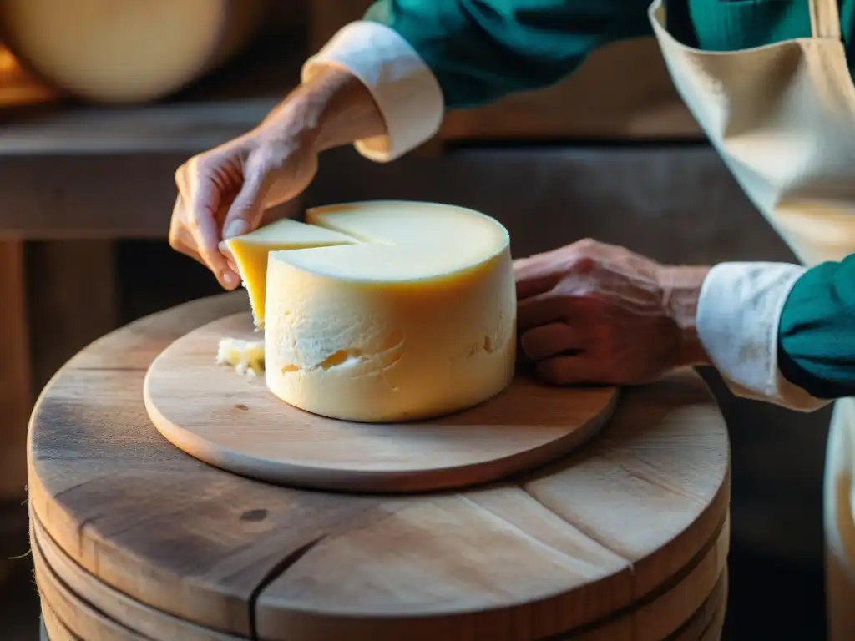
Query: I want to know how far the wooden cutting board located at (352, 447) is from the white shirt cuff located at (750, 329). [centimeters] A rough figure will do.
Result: Somewhere around 29 cm.
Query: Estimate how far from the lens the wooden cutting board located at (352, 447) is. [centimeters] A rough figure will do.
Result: Looks like 98 cm.
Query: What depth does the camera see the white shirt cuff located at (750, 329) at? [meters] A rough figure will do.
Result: The depth is 1.06 m.
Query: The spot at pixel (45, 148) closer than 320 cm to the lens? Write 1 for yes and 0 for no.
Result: 1
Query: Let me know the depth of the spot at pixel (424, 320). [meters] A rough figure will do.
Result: Estimated at 1.00 m.
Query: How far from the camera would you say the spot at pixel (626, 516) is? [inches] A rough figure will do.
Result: I'd estimate 37 in.
